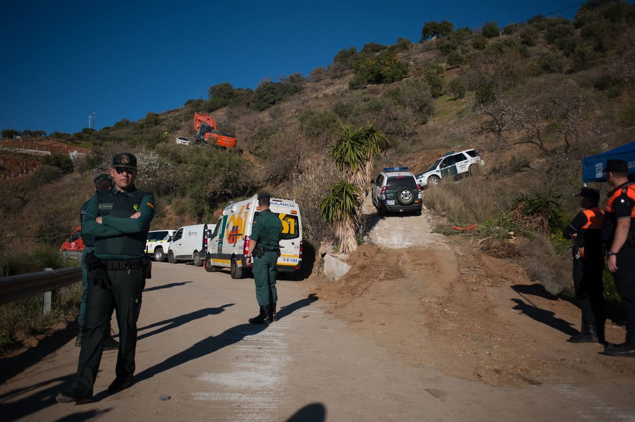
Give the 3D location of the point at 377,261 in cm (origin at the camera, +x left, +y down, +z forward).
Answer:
(-183, 156, 1261)

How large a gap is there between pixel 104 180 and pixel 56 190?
36.7 meters

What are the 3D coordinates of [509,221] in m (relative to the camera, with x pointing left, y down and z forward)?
(-6.43, 0.35, 13.80)

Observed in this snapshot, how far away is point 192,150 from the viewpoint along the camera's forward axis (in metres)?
37.9

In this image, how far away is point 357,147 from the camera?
560 inches

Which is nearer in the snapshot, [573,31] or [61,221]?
[61,221]

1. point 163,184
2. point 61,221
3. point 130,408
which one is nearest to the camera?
point 130,408

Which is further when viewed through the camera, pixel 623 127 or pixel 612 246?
pixel 623 127

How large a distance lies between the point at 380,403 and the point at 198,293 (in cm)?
791

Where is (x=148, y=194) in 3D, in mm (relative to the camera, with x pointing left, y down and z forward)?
(1708, -169, 4172)

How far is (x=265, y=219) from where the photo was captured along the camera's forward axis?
7.39 m

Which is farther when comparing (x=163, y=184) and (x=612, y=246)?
(x=163, y=184)

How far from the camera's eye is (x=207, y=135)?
3809cm

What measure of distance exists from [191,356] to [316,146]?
1109 inches

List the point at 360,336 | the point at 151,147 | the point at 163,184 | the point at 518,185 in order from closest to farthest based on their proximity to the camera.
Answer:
1. the point at 360,336
2. the point at 518,185
3. the point at 163,184
4. the point at 151,147

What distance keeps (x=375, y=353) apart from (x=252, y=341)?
178 centimetres

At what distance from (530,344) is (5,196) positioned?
1335 inches

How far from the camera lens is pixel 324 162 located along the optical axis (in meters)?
17.7

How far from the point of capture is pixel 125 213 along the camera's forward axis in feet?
13.0

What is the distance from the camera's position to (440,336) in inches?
247

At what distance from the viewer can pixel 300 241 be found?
46.0 feet

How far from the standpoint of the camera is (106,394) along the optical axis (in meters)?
3.85

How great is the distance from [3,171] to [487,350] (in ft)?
177
